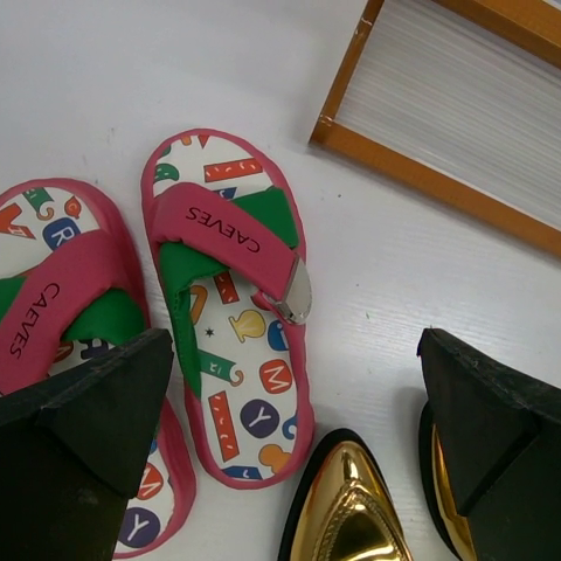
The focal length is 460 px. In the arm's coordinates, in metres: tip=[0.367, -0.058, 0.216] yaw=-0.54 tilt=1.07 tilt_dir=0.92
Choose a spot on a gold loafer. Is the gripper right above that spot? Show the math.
Gold loafer: at (341, 519)
Spot straight below the gripper: (257, 350)
Offset right in the image ≈ 0.056 m
Offset up in the image ≈ -0.110 m
Image right, in the arm's axes = (cos(yaw), sin(yaw)) = (cos(-0.54), sin(-0.54)) = (0.858, -0.514)
Image up, in the arm's axes = (-sin(yaw), cos(yaw)) = (0.514, 0.858)
Move = offset right × image right + offset up × image up = 0.056 × (0.858, -0.514) + (-0.110) × (0.514, 0.858) = (-0.008, -0.123) m
Target = tip + move = (0.367, -0.058) + (-0.008, -0.123) = (0.359, -0.181) m
Distance to move = √((-0.008)² + (-0.123)²) = 0.123 m
Lined up (within 0.02 m)? 0.123 ≥ 0.02, so no
